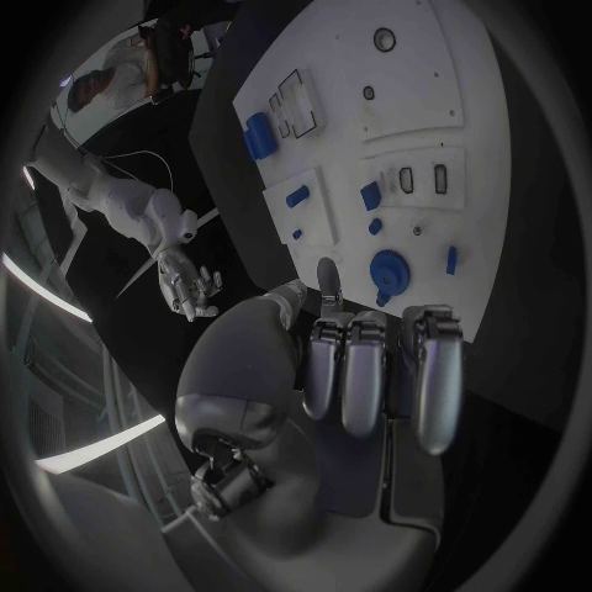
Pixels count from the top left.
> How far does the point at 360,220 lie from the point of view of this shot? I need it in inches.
9.0 inches
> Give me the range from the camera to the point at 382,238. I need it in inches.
8.6 inches
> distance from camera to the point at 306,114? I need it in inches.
6.4 inches
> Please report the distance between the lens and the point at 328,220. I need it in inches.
10.1 inches
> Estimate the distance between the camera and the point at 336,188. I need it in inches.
8.8 inches
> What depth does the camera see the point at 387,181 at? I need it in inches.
6.3 inches
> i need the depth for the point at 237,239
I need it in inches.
24.9 inches
